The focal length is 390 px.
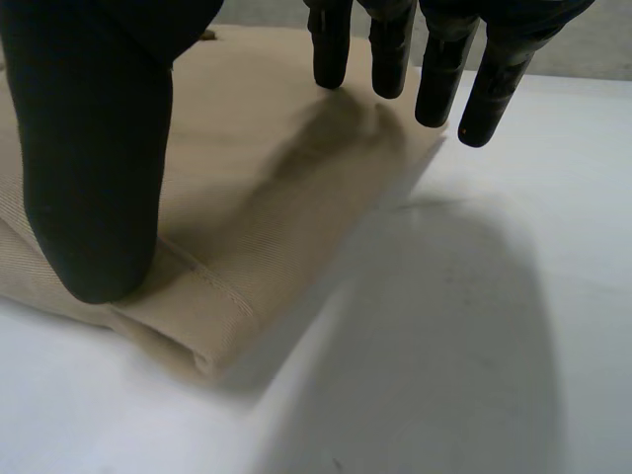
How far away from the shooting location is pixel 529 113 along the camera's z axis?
0.348 m

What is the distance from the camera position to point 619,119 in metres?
0.332

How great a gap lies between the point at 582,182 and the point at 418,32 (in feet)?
1.599

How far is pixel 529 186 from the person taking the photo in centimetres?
21.5

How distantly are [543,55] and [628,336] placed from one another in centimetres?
55.4

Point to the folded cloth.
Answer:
[258,189]

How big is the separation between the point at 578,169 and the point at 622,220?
0.057 metres

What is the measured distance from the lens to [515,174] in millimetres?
229

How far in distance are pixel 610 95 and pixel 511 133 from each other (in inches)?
9.07

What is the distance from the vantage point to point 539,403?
12.3cm

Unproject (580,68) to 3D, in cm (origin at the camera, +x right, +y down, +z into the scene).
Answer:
(37.9, -23.4, 54.5)

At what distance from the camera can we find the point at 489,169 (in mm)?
233

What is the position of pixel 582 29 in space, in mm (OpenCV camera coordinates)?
(367, -279, 525)

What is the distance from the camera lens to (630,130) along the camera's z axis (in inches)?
11.87

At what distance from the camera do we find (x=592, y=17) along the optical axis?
515 mm
